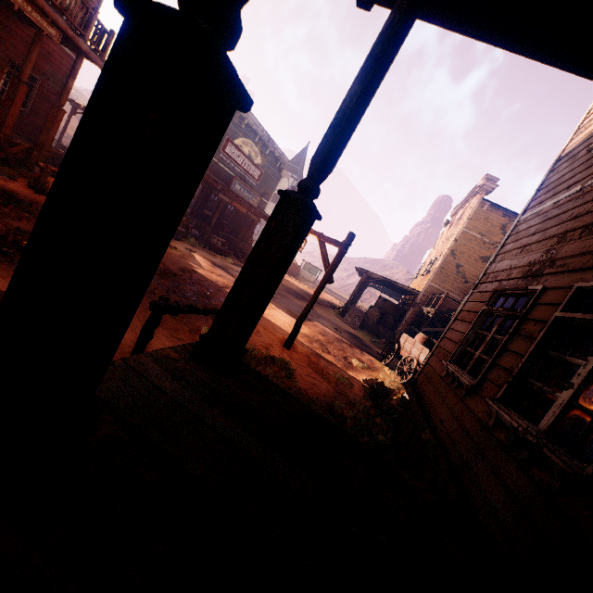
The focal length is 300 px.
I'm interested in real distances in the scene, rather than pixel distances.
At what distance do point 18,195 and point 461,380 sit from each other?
10993mm

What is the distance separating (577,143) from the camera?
5305 millimetres

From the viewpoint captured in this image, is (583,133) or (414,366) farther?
(414,366)

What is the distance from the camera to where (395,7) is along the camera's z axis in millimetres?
2342

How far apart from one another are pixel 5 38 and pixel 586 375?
17959mm

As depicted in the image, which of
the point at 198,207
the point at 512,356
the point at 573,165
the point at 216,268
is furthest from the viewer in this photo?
the point at 198,207

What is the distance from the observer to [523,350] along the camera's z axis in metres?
3.25

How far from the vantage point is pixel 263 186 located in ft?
81.6

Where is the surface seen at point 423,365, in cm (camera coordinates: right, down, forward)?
(271, 147, 631)

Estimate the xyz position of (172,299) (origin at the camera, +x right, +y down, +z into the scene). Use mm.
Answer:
(-2792, 73, 6691)

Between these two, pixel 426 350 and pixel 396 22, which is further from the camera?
pixel 426 350

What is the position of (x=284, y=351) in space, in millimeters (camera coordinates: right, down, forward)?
(-291, 1384, 7445)

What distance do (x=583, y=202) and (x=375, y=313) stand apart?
1675 cm

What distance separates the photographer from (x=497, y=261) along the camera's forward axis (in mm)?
5785

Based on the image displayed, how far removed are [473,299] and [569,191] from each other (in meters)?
2.22

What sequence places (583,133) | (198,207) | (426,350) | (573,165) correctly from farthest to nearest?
(198,207) → (426,350) → (583,133) → (573,165)

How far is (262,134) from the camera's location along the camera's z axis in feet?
70.7

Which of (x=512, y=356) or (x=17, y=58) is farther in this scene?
(x=17, y=58)

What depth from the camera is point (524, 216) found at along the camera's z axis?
5.69 meters

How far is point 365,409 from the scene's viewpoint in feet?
20.4

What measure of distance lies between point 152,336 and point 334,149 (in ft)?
10.6

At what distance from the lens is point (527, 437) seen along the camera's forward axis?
93.5 inches

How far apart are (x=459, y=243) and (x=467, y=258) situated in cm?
109
